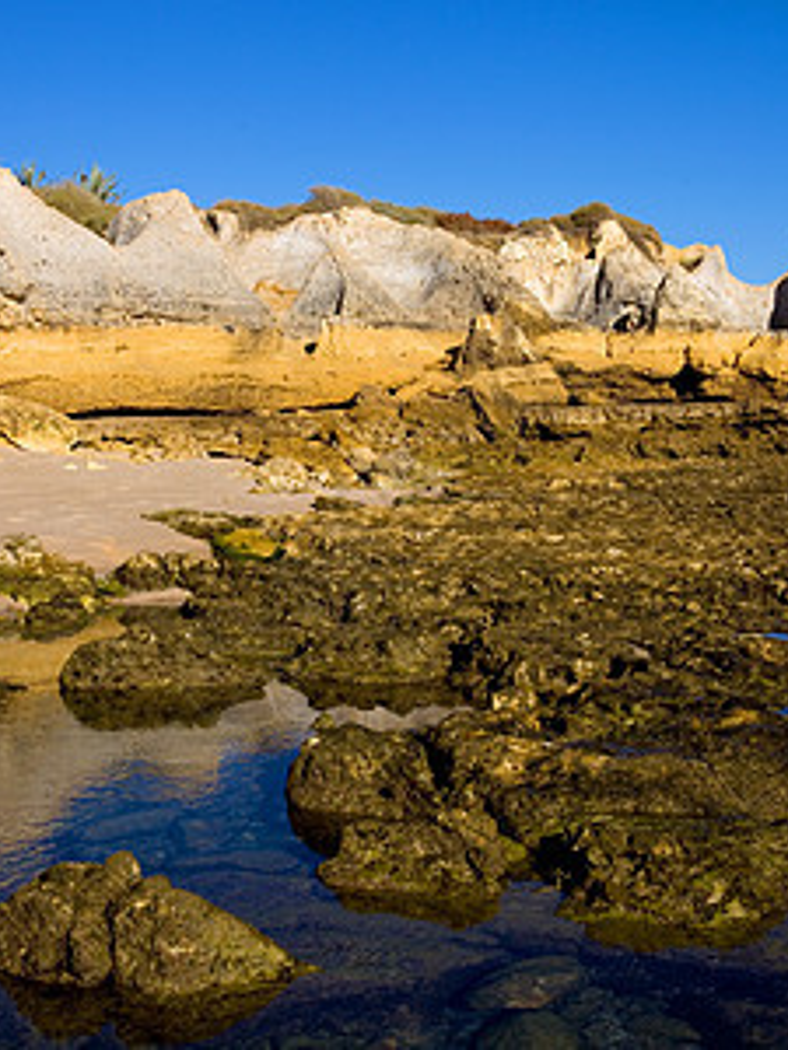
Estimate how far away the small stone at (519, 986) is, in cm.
380.9
